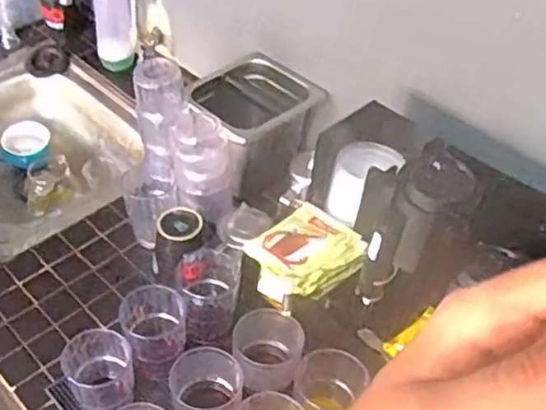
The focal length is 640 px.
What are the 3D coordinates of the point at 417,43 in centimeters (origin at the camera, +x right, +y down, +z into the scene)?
(22.2, -24.9, 113.3)

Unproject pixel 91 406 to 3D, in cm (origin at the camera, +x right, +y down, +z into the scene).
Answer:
(-21.4, 23.7, 70.8)

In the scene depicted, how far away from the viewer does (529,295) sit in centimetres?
21.3

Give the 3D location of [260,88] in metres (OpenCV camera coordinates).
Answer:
(-0.027, -0.184, 1.102)

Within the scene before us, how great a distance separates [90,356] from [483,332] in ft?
2.093

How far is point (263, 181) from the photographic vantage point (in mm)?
1066

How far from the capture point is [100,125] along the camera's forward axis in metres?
1.286

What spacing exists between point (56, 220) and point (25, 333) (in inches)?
9.87

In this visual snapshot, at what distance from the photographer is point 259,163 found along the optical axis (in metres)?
1.046

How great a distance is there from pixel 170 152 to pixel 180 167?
1.53 inches

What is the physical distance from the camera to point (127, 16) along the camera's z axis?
50.61 inches

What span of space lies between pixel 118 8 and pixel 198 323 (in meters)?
0.736

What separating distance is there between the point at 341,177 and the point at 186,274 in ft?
0.768

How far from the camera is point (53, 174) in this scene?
1.268 m

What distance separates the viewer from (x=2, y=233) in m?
1.005

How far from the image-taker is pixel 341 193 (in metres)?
0.850

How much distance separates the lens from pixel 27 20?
1.454 m

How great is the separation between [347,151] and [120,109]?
70.1 cm
